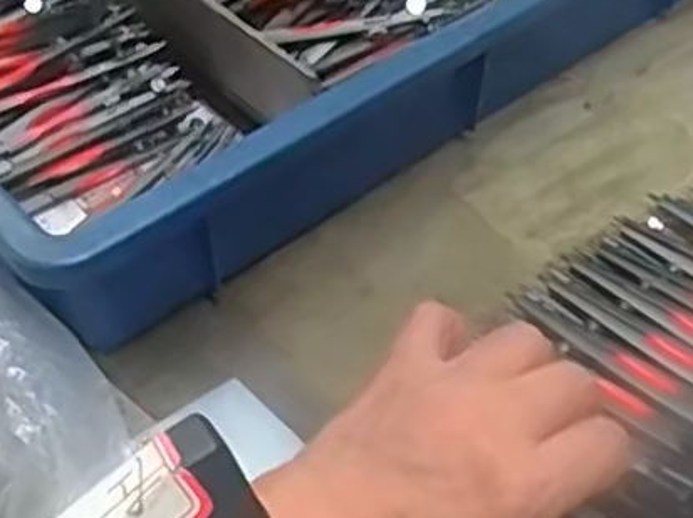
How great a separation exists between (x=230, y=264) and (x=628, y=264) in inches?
6.46

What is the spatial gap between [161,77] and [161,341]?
0.148m

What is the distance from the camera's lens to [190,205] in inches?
14.03

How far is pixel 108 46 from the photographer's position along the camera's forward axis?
476 millimetres

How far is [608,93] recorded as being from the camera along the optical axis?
1.668ft

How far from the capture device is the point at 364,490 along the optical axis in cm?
29.4

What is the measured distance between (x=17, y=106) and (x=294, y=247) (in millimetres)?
147

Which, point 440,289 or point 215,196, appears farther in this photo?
point 440,289

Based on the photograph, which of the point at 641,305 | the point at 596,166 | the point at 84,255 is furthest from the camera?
the point at 596,166

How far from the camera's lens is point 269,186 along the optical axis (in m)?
0.385

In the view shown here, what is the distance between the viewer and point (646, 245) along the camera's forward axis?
1.397 ft

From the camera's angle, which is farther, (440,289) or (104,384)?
(440,289)

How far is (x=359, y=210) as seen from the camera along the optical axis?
17.72 inches

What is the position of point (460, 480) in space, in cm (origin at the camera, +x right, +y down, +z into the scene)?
(3.2, 6.2, 28.5)

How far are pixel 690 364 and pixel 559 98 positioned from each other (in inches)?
6.98

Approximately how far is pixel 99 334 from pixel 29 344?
0.034 m

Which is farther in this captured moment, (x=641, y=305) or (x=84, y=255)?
(x=641, y=305)

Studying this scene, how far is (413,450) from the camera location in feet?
0.966

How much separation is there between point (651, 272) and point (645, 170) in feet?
0.255

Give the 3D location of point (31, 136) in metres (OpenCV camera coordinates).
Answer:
(-0.146, -0.056, 0.458)

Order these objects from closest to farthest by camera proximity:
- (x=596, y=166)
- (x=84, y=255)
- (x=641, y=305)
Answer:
(x=84, y=255) < (x=641, y=305) < (x=596, y=166)

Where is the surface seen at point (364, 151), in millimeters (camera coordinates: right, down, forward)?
(8, -45, 424)

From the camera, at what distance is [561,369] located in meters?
0.318
